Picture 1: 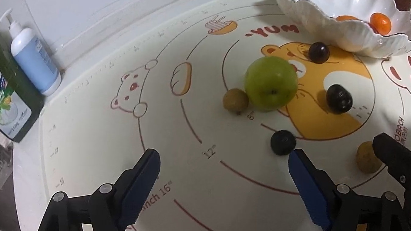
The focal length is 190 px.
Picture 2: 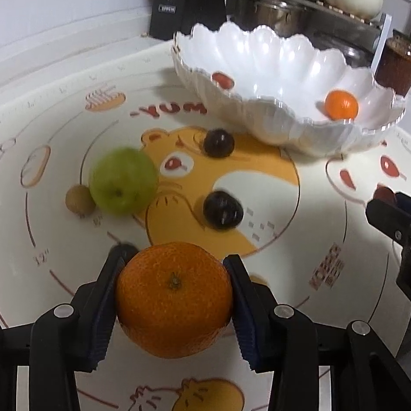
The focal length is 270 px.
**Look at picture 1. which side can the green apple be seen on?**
right

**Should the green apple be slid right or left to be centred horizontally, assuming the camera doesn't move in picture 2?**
right

